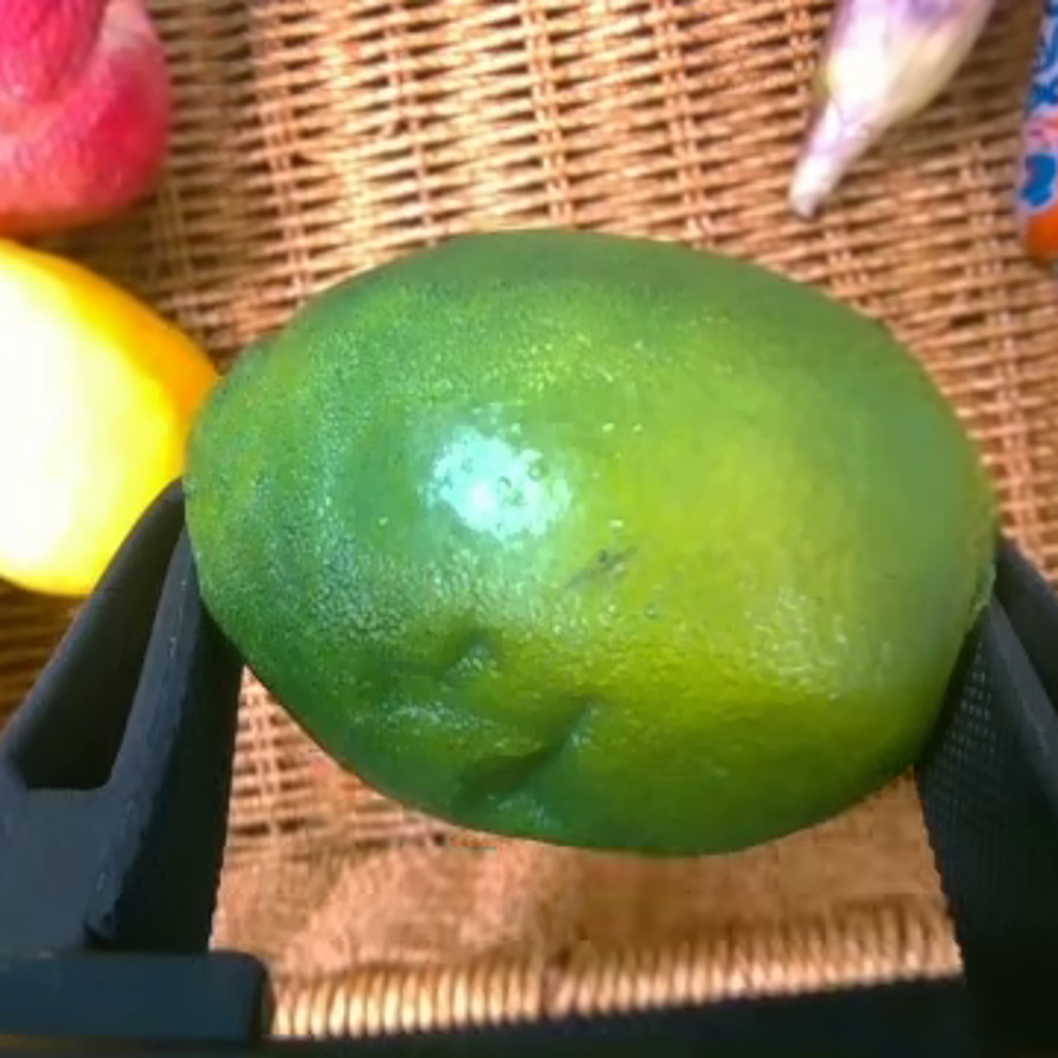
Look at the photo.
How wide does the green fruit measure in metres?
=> about 0.079 meters
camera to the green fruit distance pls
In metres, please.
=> about 0.078 meters
